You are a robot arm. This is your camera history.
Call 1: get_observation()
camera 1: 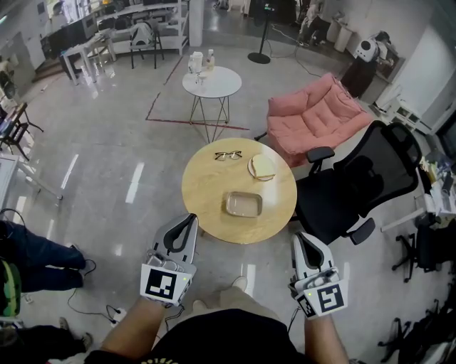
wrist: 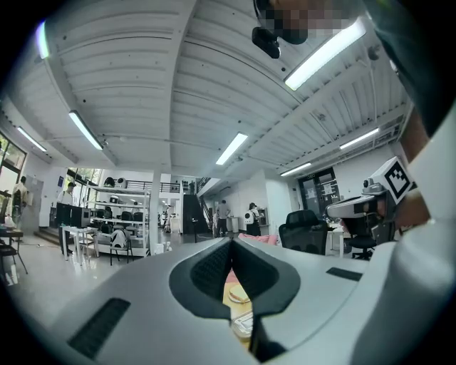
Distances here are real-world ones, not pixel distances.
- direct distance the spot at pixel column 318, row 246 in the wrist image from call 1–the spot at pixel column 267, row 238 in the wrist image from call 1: 0.7 m
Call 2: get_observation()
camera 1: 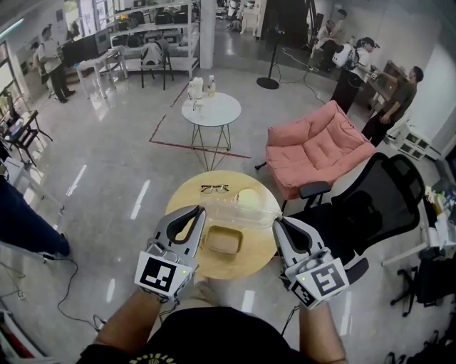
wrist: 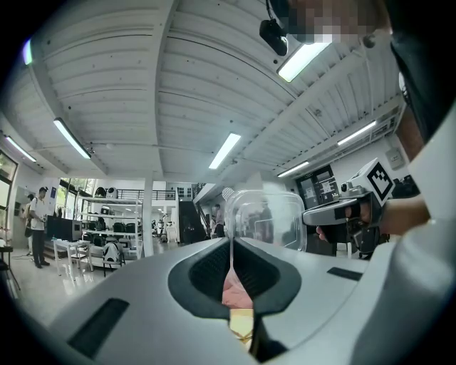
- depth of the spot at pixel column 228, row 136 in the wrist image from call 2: 1.6 m
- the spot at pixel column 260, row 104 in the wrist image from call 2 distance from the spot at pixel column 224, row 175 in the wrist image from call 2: 2.5 m
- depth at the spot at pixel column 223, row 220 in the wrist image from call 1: 4.3 m
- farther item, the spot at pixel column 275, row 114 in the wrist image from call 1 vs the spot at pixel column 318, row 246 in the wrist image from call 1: the spot at pixel column 275, row 114 in the wrist image from call 1
